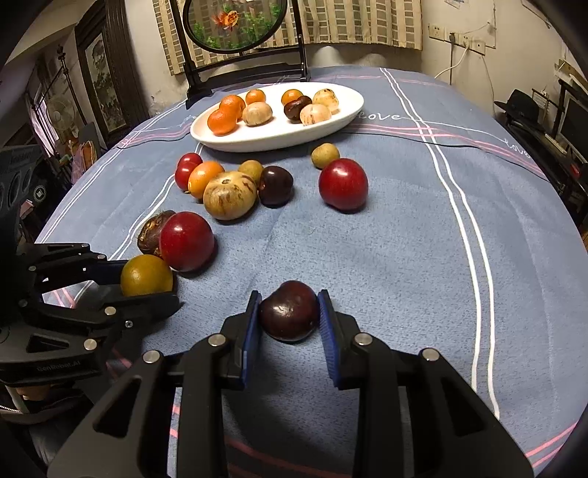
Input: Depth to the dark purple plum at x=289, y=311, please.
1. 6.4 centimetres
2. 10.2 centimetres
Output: 2
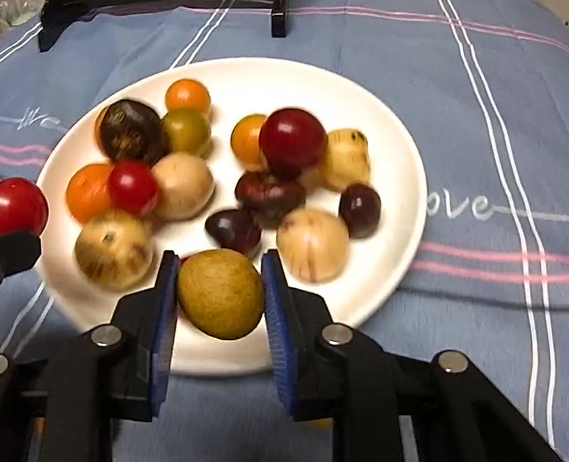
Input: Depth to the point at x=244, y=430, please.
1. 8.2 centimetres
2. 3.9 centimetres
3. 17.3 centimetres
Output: 3
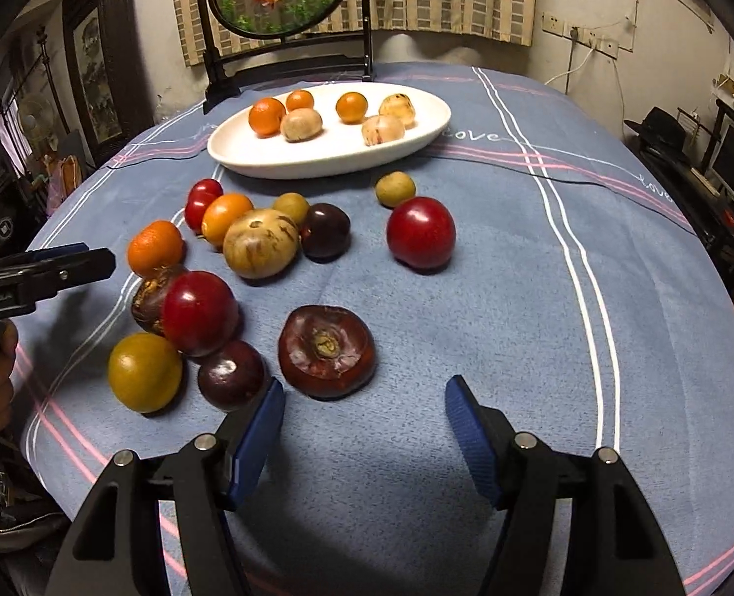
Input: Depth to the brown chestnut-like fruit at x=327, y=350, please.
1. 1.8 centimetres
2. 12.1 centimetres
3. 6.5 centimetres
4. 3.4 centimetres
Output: 2
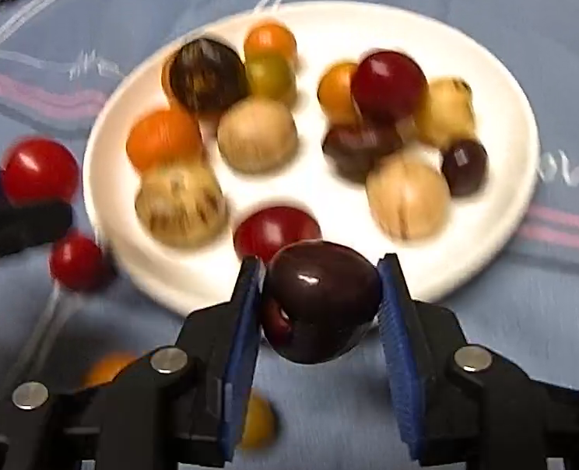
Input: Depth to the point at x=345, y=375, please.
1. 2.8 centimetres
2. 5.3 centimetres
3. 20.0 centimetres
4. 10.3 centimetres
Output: 3
